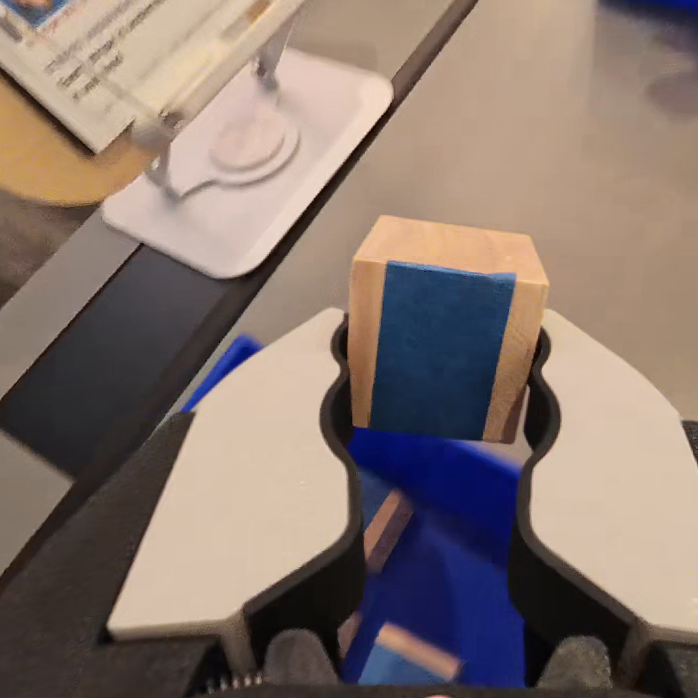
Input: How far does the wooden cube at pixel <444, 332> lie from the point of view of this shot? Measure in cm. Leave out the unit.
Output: 10.8
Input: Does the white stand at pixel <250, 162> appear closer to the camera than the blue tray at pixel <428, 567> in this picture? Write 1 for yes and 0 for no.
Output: 0
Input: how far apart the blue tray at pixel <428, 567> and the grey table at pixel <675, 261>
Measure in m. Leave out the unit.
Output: 0.252
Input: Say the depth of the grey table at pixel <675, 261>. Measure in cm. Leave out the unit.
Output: 33.5
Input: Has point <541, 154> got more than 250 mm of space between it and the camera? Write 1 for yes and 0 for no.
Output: 1
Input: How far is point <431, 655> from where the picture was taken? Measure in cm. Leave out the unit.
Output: 24.4
